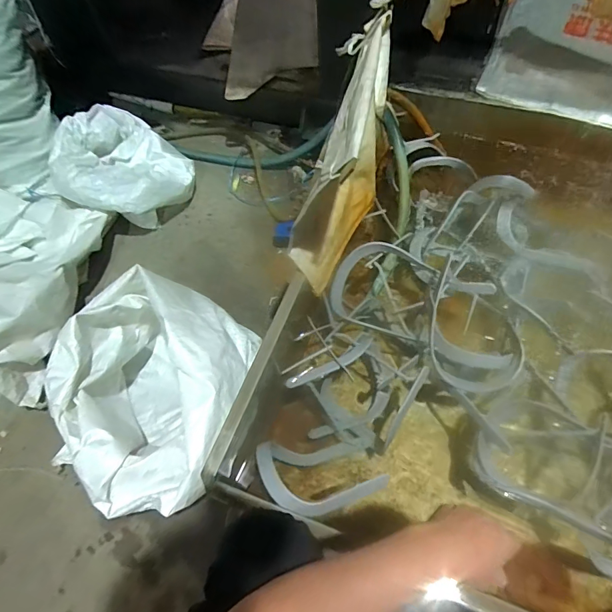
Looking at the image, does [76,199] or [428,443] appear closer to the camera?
[428,443]

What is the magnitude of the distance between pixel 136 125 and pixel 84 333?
2.114 feet

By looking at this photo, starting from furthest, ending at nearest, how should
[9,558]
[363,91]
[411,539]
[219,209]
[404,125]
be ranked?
1. [219,209]
2. [404,125]
3. [9,558]
4. [363,91]
5. [411,539]

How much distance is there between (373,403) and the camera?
30.81 inches

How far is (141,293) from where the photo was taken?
75.6cm

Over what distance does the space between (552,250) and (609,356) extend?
0.719 feet

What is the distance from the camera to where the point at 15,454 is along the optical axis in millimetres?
840

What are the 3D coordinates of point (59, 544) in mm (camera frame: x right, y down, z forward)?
(-454, 440, 762)

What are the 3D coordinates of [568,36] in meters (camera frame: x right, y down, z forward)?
(0.540, -0.555, 0.850)

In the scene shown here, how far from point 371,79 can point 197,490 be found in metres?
0.643

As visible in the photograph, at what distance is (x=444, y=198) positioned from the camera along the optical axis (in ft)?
2.883

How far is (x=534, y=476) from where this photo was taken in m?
0.709

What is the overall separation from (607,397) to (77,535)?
997 mm

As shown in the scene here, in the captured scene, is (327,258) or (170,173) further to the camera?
(170,173)

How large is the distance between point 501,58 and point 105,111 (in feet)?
3.052

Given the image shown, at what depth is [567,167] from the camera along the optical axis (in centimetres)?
86.6

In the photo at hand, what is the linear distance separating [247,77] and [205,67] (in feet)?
0.668

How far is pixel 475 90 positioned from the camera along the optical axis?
0.875 metres

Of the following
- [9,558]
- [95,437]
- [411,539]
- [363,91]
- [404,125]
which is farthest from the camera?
[404,125]

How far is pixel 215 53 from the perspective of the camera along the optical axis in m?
1.171

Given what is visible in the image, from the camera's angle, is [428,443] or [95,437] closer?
[95,437]

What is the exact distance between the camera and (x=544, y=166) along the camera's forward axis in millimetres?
892

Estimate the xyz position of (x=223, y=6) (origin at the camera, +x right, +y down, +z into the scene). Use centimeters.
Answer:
(-25.0, -90.3, 124.5)
